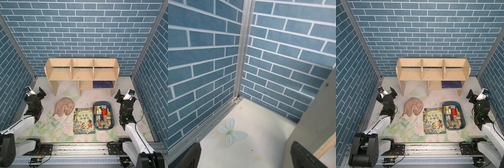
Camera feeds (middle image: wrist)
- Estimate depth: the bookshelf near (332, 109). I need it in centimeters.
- Depth: 16.4cm.
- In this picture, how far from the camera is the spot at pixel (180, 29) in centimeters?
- Approximately 21.4cm.
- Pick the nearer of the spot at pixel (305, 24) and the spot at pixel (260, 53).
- The spot at pixel (305, 24) is nearer.
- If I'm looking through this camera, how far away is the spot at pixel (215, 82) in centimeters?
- Depth: 38.8cm.
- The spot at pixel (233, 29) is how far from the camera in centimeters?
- 38.6cm.
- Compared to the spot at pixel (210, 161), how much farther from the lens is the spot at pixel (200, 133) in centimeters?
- Roughly 7.2cm.
